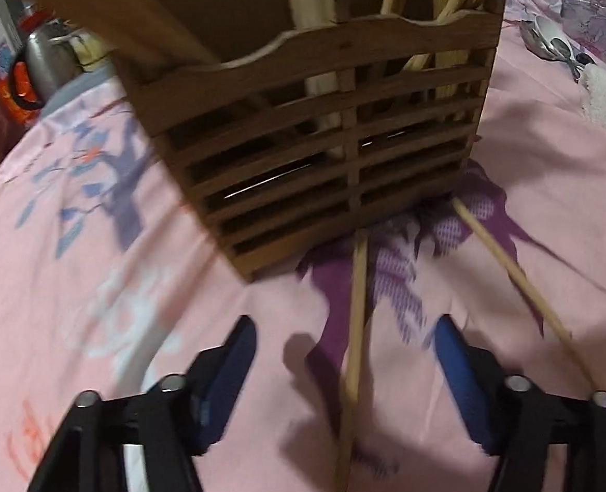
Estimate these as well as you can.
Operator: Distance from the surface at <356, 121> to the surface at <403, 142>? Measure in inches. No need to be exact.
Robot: 1 in
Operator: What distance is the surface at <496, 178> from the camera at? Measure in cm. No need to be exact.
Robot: 17 cm
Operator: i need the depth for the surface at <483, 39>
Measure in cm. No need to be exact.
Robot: 9 cm
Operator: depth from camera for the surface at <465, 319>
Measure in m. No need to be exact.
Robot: 0.13 m
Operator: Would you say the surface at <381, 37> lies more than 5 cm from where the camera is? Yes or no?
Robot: yes
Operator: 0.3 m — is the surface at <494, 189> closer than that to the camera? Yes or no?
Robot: yes
